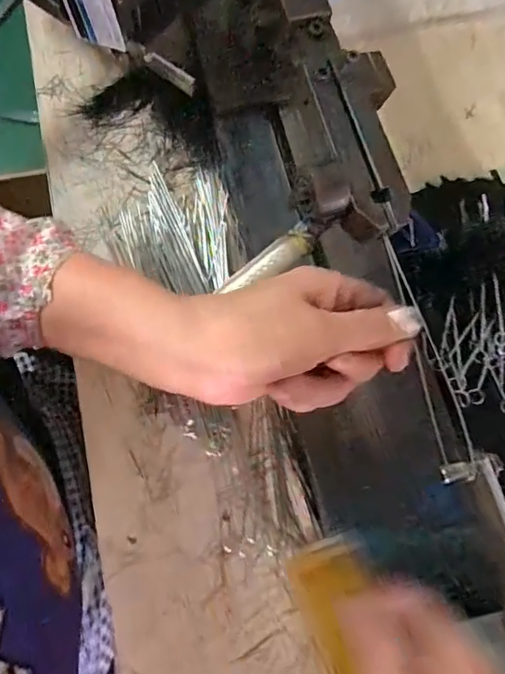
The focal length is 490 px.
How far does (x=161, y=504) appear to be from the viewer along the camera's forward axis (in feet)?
1.30

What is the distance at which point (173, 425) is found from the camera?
402 mm

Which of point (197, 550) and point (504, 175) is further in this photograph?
point (504, 175)

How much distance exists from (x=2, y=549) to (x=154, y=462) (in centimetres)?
14.4

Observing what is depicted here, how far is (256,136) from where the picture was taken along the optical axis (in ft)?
1.35

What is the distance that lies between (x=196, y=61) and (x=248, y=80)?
0.06 m

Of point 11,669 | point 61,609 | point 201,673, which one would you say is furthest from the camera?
point 201,673

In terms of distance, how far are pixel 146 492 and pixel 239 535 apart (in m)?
0.07

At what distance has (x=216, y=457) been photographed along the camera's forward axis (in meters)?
0.40

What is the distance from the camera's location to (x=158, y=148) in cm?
42.5

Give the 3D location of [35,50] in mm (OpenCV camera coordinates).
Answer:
(-214, -284, 412)

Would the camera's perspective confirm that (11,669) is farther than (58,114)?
No

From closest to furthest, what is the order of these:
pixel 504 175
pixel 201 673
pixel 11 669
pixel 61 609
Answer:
pixel 11 669 → pixel 61 609 → pixel 201 673 → pixel 504 175

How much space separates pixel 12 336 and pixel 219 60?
309 millimetres

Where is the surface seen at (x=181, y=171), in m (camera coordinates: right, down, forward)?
(-0.066, -0.155, 0.426)

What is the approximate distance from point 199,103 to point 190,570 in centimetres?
38.2

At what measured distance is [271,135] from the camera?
0.41 metres

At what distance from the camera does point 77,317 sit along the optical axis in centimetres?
26.3

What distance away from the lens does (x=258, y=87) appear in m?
0.41

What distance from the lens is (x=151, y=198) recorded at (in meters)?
0.42

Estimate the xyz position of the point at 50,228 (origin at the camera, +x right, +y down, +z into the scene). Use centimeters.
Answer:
(-12.2, -6.6, 27.3)

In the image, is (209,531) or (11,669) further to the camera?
(209,531)

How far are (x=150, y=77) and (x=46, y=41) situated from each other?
0.366 feet
